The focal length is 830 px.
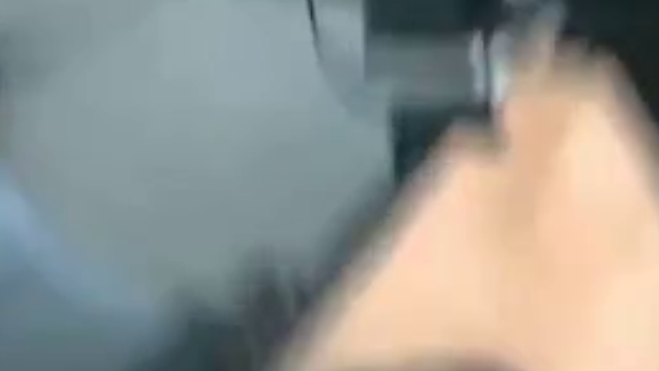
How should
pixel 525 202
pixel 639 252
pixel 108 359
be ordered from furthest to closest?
pixel 525 202
pixel 639 252
pixel 108 359

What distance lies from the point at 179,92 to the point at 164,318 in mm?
2014

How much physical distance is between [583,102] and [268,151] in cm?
150.6

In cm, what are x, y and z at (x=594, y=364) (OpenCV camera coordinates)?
(10.8, 7.5, 35.0)

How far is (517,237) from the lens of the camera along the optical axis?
1.383ft

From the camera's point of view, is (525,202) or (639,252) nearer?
(639,252)

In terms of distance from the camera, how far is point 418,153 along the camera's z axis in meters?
0.490

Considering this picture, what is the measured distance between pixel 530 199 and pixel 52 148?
181.0 centimetres

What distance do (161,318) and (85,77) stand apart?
221.5 centimetres

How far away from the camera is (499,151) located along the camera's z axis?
0.488 m

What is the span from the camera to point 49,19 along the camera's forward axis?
2.776 meters

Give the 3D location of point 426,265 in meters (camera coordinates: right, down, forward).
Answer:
(0.045, 0.040, 0.407)

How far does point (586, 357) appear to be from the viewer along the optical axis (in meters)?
0.353

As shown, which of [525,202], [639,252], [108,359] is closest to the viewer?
[108,359]

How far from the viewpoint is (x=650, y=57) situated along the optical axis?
22.8 centimetres

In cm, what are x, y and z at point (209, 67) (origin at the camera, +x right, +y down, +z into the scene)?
(-34.9, -33.4, 239.1)

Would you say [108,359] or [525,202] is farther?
[525,202]

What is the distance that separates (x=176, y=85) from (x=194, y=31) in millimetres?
350

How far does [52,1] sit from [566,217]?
2.793m

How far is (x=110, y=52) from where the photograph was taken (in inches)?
98.94

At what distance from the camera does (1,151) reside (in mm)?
2077

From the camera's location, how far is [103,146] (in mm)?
2057
